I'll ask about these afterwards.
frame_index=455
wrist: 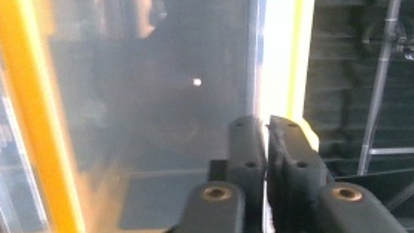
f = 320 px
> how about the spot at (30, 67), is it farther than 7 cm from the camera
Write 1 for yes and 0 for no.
1
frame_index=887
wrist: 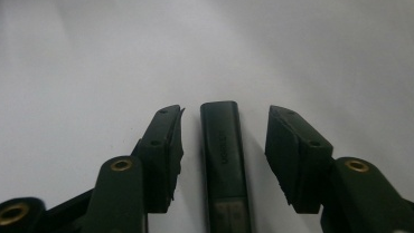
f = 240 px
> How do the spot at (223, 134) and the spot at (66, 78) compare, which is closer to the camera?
the spot at (223, 134)
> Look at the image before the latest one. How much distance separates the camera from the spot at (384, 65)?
about 193 cm
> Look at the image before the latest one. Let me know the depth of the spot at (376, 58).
about 196 cm
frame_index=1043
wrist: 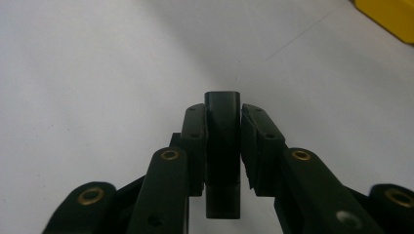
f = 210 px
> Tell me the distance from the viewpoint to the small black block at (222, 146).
about 9 cm
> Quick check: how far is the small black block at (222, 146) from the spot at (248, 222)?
about 6 cm
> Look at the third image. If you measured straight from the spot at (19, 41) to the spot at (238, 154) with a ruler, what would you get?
about 19 cm
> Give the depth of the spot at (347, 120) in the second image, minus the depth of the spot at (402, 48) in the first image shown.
-172 cm
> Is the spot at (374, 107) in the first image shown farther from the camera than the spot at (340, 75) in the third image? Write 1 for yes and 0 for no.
1
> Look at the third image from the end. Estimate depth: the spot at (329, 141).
about 215 cm
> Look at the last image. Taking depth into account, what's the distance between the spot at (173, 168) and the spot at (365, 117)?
about 15 cm
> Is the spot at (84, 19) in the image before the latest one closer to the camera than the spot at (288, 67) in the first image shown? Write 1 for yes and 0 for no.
0
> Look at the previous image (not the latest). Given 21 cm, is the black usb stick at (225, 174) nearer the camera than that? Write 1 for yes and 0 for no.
1
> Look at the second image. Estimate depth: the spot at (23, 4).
about 19 cm
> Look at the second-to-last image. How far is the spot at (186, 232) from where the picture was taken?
about 10 cm
